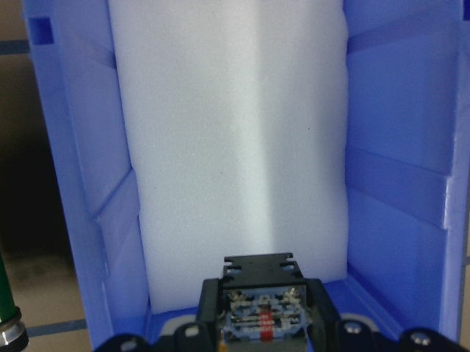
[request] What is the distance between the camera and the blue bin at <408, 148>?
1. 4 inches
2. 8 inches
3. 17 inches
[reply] 2. 8 inches
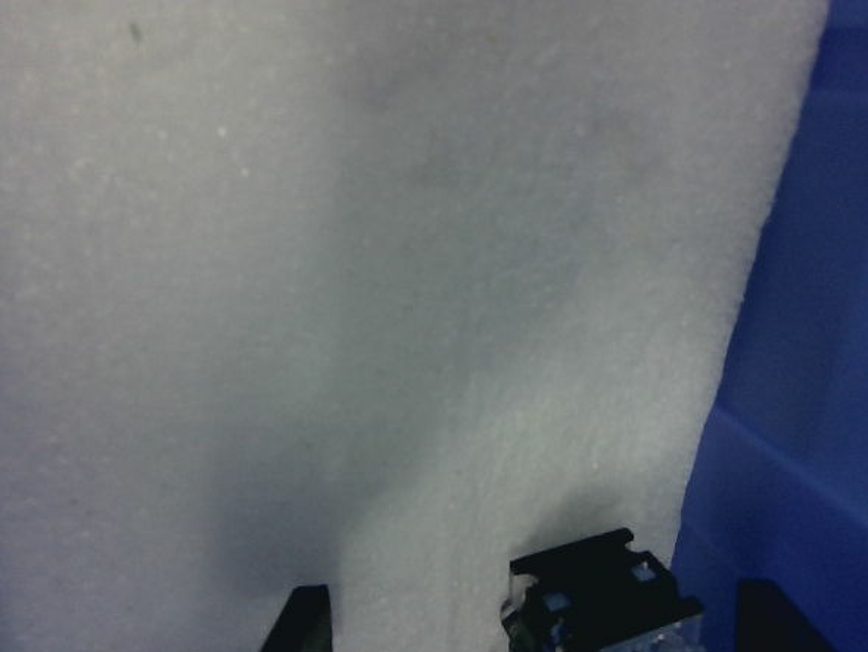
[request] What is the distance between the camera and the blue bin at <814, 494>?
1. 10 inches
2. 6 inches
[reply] 2. 6 inches
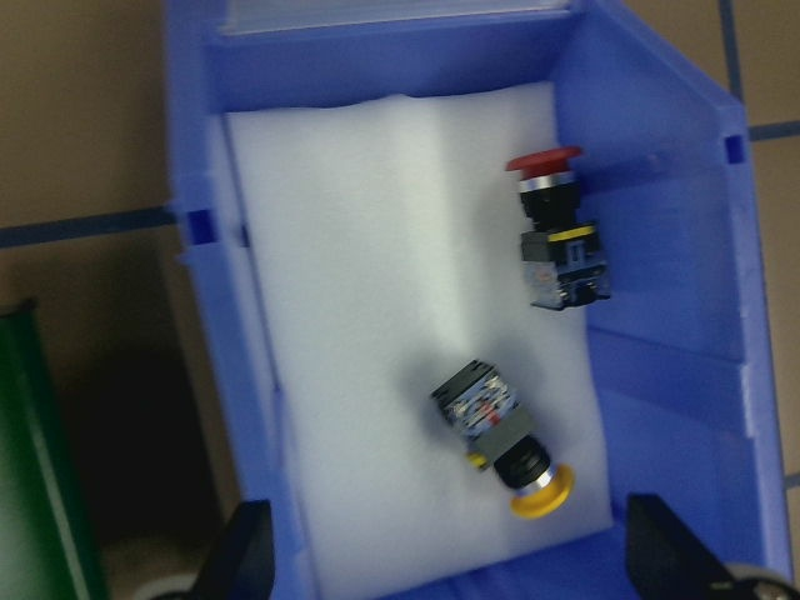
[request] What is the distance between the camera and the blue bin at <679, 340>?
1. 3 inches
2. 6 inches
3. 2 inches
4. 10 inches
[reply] 4. 10 inches
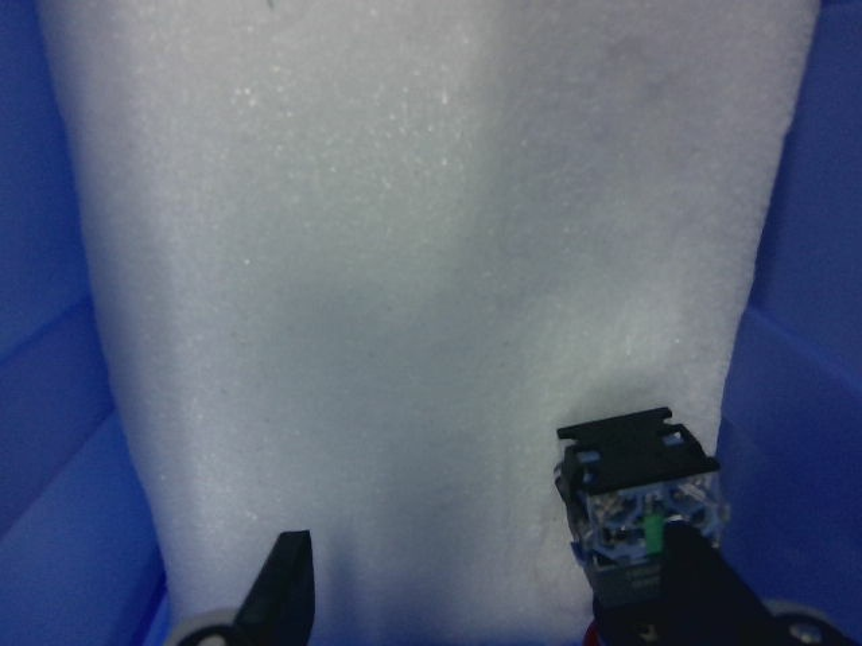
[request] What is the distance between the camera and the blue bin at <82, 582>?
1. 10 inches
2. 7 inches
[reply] 2. 7 inches
